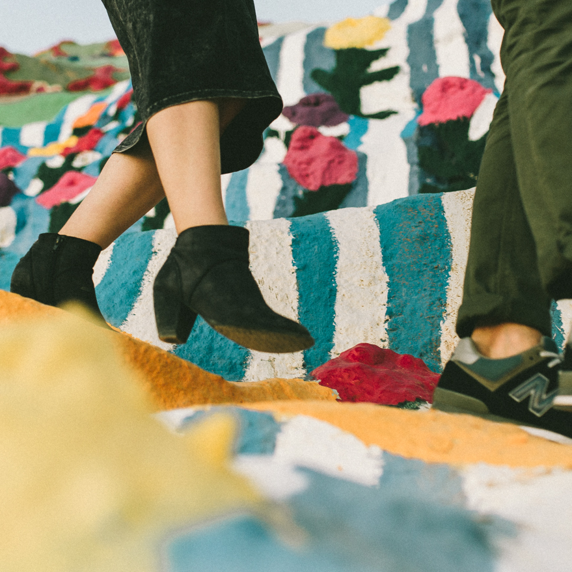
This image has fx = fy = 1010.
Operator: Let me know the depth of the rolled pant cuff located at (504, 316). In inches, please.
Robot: 53.6
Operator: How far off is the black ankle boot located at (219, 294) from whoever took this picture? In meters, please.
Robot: 1.340
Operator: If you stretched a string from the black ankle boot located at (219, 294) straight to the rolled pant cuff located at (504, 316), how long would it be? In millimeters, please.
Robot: 385
